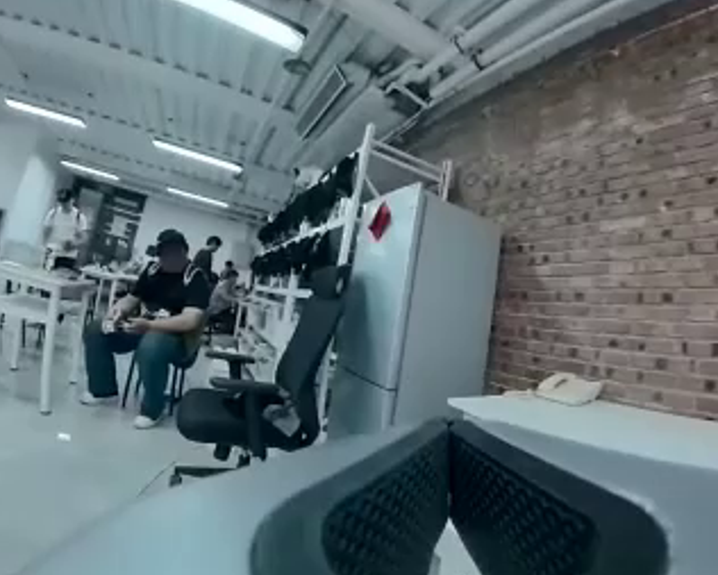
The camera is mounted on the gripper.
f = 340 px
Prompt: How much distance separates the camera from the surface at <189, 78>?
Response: 298.8 centimetres

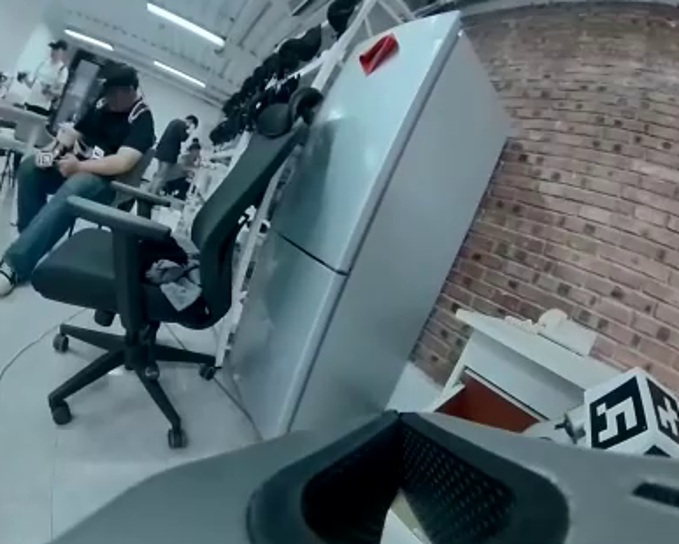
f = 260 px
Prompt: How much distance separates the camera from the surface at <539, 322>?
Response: 56.6 centimetres

